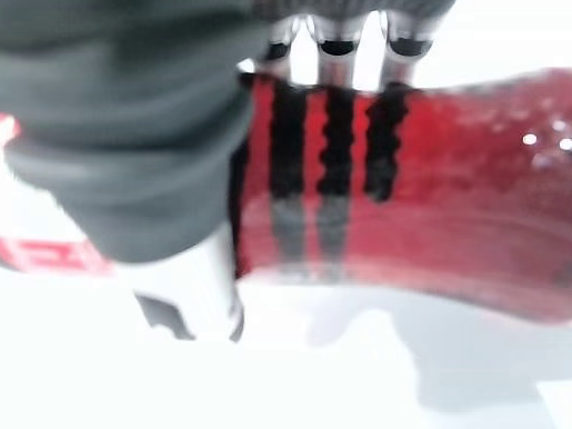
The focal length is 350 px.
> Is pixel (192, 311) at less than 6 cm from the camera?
no
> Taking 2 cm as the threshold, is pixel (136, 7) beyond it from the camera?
yes
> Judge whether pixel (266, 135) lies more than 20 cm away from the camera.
no
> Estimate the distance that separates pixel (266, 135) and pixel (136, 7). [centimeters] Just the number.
4.4
